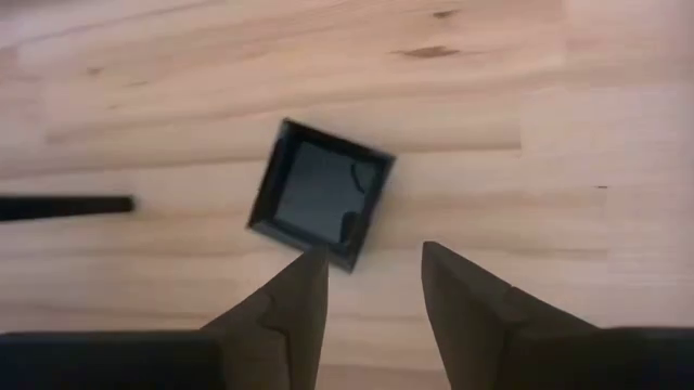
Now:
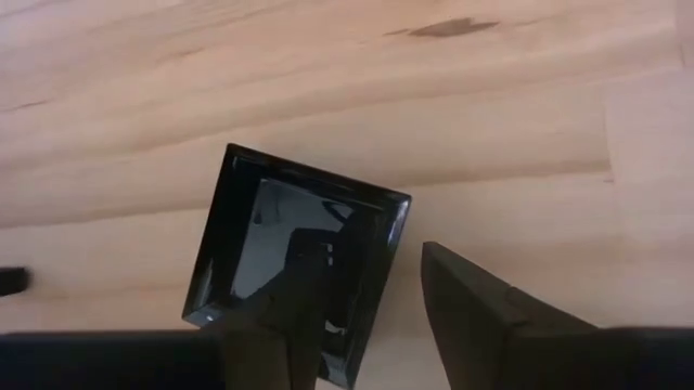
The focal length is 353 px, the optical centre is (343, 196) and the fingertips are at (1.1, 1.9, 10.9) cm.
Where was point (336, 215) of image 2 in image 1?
[350, 167]
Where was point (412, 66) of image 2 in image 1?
[405, 75]
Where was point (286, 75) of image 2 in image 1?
[323, 75]
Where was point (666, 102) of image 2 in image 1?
[555, 109]
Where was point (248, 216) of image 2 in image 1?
[290, 166]
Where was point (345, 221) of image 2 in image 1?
[355, 171]
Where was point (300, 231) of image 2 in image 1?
[327, 176]
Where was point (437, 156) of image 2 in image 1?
[415, 134]
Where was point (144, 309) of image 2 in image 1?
[218, 226]
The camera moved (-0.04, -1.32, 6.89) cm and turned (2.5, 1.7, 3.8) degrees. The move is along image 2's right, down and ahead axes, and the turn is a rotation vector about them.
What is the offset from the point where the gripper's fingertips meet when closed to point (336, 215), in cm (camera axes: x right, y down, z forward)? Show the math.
In image 1: (350, 167)
Lens distortion: small
Corrected for the turn = (350, 167) rotated by (-2.5, -1.7, -3.8) degrees = (338, 182)
Parallax in y = 182 - 215 = -33 px
Pixels from centre = 182 - 196 = -14 px
Depth = (focal length * move down - pixels from centre * move ahead) / parallax = (353 * (-1.32) - (-14) * 6.89) / (-33) = (-465.96 - (-96.46)) / (-33) = -369.5 / (-33) = 11.2 cm
Right of the camera = (x - centre x) * depth / focal length = (336 - 343) * 11.2 / 353 = -0.2 cm
Down from the camera = (y - centre y) * depth / focal length = (215 - 196) * 11.2 / 353 = 0.6 cm
Offset = (right, down, depth) - fingertips = (-0.2, 0.6, 11.2) - (1.1, 1.9, 10.9) = (-1.3, -1.3, 0.3) cm
If I closed now, would that point be between the fingertips? maybe
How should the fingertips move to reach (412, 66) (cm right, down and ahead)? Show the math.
In image 1: (405, 75)
Lens distortion: small
Corrected for the turn = (405, 75) rotated by (-2.5, -1.7, -3.8) degrees = (386, 89)
Parallax in x = 386 - 412 = -26 px
Pixels from centre = 386 - 343 = 43 px
Depth = (focal length * move right - pixels from centre * move ahead) / parallax = (353 * (-0.04) - 43 * 6.89) / (-26) = (-14.12 - 296.27) / (-26) = -310.39 / (-26) = 11.9 cm
Right of the camera = (x - centre x) * depth / focal length = (412 - 343) * 11.9 / 353 = 2.3 cm
Down from the camera = (y - centre y) * depth / focal length = (66 - 196) * 11.9 / 353 = -4.4 cm
Offset = (right, down, depth) - fingertips = (2.3, -4.4, 11.9) - (1.1, 1.9, 10.9) = (1.2, -6.3, 1.0) cm
If I closed now, would that point be between the fingertips? no
